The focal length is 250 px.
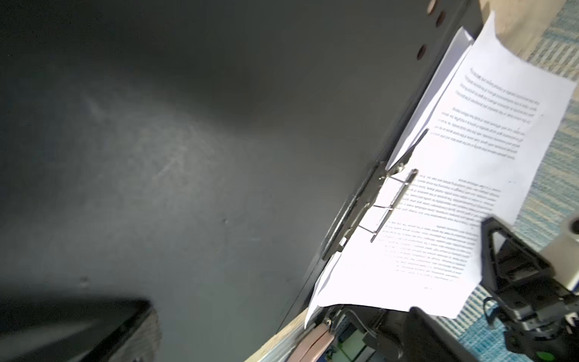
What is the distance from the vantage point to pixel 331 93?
99mm

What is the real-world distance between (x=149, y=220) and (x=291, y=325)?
25.2 centimetres

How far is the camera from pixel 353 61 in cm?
9.8

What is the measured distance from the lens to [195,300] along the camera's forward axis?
11.4 centimetres

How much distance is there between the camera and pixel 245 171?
0.299 feet

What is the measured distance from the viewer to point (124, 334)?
7.7 cm

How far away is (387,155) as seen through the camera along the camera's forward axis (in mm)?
191

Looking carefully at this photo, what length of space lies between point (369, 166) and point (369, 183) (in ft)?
0.07

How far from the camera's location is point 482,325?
655 millimetres

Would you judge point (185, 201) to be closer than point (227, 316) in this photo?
Yes

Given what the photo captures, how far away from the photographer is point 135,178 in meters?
0.07

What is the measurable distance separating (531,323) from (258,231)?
342 mm

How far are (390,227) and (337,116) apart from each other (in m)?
0.19

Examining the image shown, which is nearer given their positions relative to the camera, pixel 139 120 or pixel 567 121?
pixel 139 120

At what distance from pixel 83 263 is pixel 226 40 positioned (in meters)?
0.07

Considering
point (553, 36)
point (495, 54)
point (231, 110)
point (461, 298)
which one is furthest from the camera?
point (553, 36)

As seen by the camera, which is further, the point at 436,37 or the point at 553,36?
the point at 553,36

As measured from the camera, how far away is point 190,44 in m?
0.06

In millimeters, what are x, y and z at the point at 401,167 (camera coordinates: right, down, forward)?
(93, -11, 209)

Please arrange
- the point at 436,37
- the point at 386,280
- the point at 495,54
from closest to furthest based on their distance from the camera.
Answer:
1. the point at 436,37
2. the point at 495,54
3. the point at 386,280

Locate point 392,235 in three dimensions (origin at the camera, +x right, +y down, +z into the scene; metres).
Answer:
(0.109, 0.054, 0.268)

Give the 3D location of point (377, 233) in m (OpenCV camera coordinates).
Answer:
(0.090, 0.050, 0.260)

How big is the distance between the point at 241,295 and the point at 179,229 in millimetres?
74
